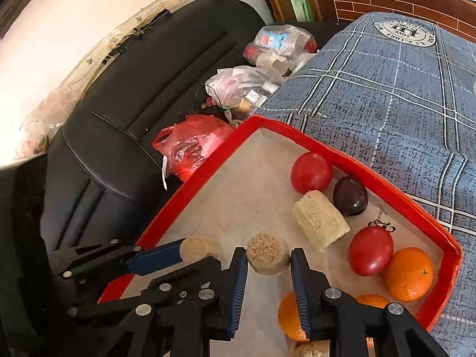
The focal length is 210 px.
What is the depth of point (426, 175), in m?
0.145
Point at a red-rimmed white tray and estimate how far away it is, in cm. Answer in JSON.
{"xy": [240, 194], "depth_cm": 17.5}
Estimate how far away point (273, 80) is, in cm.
58.6
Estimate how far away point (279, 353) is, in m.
0.123
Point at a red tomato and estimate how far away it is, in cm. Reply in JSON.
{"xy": [312, 171], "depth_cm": 14.1}
